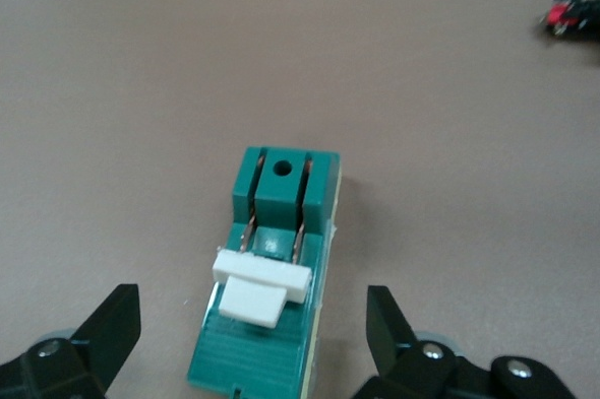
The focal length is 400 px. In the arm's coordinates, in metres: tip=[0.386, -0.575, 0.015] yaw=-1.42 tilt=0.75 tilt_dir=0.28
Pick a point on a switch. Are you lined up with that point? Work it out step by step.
Switch: pixel (252, 319)
Going straight down, the gripper lands at: (253, 308)
Error right in the image ~ 0.003 m
Error up in the image ~ -0.009 m
Image right, in the arm's axes = (cos(yaw), sin(yaw)) = (cos(-1.42), sin(-1.42)) = (0.150, -0.989)
Image up, in the arm's axes = (-sin(yaw), cos(yaw)) = (0.989, 0.150)
Move = error right * image right + error up * image up = 0.003 * (0.150, -0.989) + (-0.009) * (0.989, 0.150) = (-0.008, -0.004) m
Goal = tip + move = (0.386, -0.575) + (-0.008, -0.004) = (0.378, -0.579) m
Distance to move = sqrt((-0.008)**2 + (-0.004)**2) = 0.009 m
Lined up (within 0.02 m)? 0.009 < 0.02, so yes
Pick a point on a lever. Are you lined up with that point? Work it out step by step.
Lever: pixel (259, 283)
Going straight down, the gripper lands at: (253, 308)
Error right in the image ~ 0.006 m
Error up in the image ~ 0.004 m
Image right, in the arm's axes = (cos(yaw), sin(yaw)) = (cos(-1.42), sin(-1.42)) = (0.150, -0.989)
Image up, in the arm's axes = (-sin(yaw), cos(yaw)) = (0.989, 0.150)
Move = error right * image right + error up * image up = 0.006 * (0.150, -0.989) + 0.004 * (0.989, 0.150) = (0.005, -0.005) m
Goal = tip + move = (0.386, -0.575) + (0.005, -0.005) = (0.391, -0.580) m
Distance to move = sqrt(0.005**2 + (-0.005)**2) = 0.007 m
Lined up (within 0.02 m)? 0.007 < 0.02, so yes
